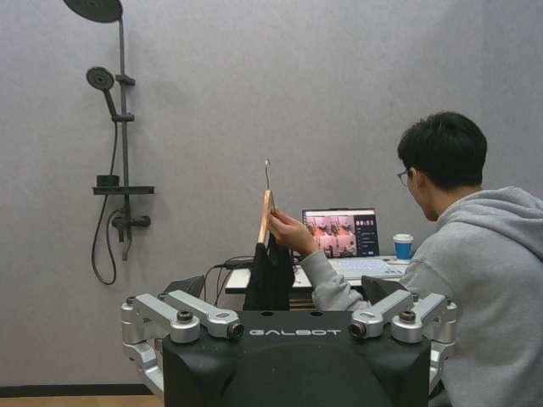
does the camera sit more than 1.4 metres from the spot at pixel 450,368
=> Nope.
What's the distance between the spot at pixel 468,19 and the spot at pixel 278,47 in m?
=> 0.96
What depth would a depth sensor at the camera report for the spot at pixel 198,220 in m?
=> 1.72
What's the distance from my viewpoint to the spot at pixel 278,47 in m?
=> 1.67
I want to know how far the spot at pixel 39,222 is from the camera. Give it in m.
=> 1.73
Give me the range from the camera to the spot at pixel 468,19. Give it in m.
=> 1.64
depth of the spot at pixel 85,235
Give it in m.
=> 1.73
